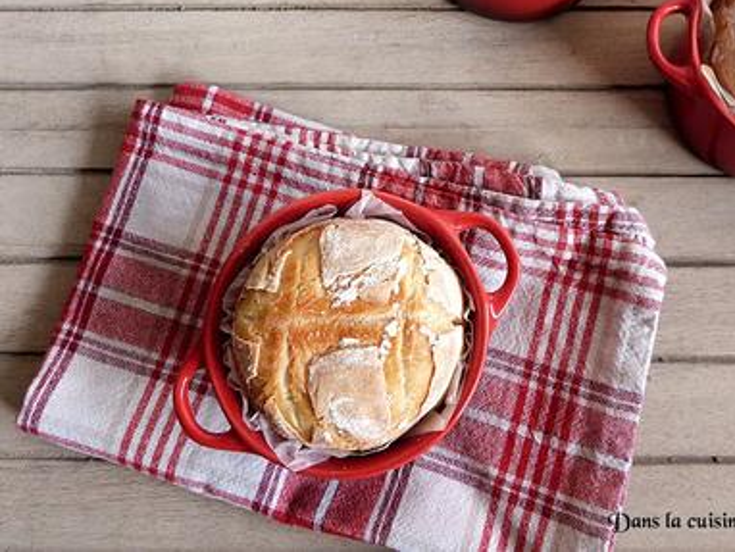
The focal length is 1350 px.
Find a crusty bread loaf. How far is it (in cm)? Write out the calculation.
Pixel: (349, 333)
Edge pixels: (268, 418), (430, 247)
Span in the image = √((430 − 268)² + (418 − 247)²) = 236 px
Real span ≈ 8.4 cm
Distance from the camera = focal length × real span ÷ span in the image = 1350 × 8.4 ÷ 236 = 48.1 cm
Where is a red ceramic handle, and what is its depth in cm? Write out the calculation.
Pixel: (505, 247)
Edge pixels: (472, 214), (510, 297)
Span in the image = √((510 − 472)² + (297 − 214)²) = 91 px
Real span ≈ 3.5 cm
Distance from the camera = focal length × real span ÷ span in the image = 1350 × 3.5 ÷ 91 = 51.9 cm
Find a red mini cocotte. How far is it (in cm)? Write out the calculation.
Pixel: (251, 247)
Edge pixels: (181, 420), (512, 243)
Span in the image = √((512 − 181)² + (420 − 243)²) = 375 px
Real span ≈ 13.9 cm
Distance from the camera = focal length × real span ÷ span in the image = 1350 × 13.9 ÷ 375 = 50.0 cm
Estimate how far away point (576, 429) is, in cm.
54.4
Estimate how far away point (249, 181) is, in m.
0.57
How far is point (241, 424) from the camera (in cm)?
48.9
